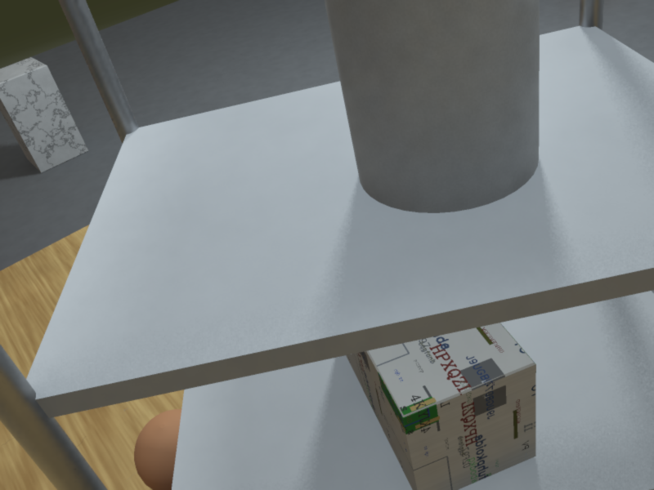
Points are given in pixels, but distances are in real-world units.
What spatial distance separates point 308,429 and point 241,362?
6.01 inches

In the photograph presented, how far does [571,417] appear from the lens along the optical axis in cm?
31.8

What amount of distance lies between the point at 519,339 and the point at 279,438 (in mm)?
154

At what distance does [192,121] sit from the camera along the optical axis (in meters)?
0.382

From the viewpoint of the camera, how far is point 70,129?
266.4 centimetres

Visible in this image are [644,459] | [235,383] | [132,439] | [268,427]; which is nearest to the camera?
[644,459]

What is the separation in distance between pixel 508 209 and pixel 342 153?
97 mm

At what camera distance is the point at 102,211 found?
1.018 feet

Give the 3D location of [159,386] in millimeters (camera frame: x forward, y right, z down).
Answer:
(212, -58, 49)

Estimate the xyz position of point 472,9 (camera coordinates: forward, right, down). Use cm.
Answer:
(20.2, 4.8, -7.8)

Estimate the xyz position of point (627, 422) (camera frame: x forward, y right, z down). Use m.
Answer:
(0.310, 0.153, 0.090)

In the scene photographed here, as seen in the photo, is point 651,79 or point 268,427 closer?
point 651,79

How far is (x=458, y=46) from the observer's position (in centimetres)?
20.8

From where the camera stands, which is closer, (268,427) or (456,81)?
(456,81)

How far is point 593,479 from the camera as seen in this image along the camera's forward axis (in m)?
0.289

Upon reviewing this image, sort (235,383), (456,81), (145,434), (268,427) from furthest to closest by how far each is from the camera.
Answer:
1. (145,434)
2. (235,383)
3. (268,427)
4. (456,81)

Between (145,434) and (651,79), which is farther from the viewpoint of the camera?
(145,434)

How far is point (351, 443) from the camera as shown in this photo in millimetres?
333

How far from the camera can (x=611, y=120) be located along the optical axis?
281 mm

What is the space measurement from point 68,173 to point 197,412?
2487mm

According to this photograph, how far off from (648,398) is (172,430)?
332mm

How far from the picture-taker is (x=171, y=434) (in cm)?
46.9

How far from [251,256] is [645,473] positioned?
8.34 inches
